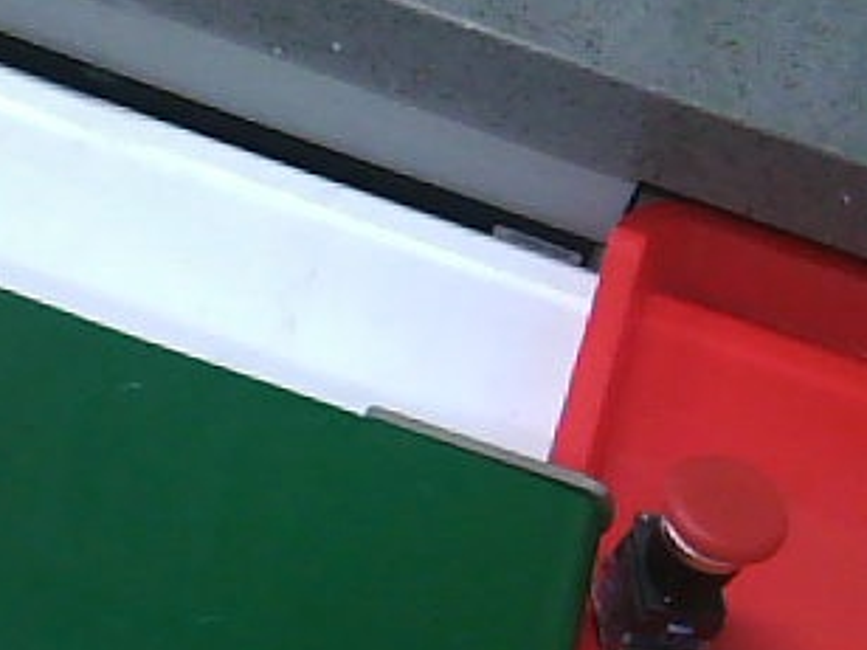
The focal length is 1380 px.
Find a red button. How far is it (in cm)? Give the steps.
Location: (724, 507)
Edge pixels: (665, 512), (786, 512)
Size in pixels = 786 - 665 = 121 px
Physical size ~ 3.6 cm
Depth = focal length * physical size / size in pixels = 1380 * 3.6 / 121 = 41.1 cm
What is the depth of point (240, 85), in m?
0.559
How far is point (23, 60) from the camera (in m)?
0.586
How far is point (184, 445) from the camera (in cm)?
39.9
